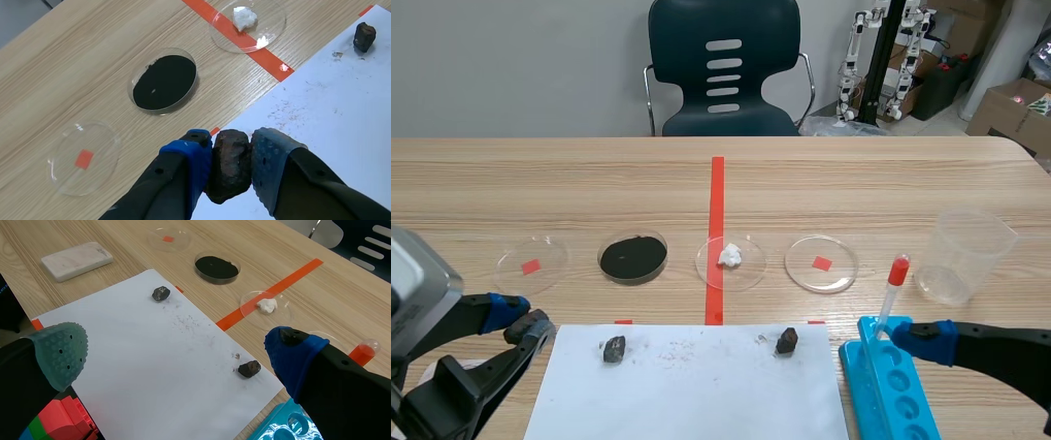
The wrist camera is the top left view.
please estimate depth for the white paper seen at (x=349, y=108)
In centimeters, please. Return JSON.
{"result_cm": 27.5}
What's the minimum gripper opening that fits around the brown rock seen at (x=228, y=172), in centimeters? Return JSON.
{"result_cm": 2.0}
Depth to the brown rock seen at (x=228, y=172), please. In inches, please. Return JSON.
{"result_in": 5.6}
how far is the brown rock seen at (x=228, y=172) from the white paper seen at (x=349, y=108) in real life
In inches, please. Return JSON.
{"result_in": 7.5}
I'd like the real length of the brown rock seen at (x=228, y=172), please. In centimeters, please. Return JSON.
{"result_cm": 3.7}
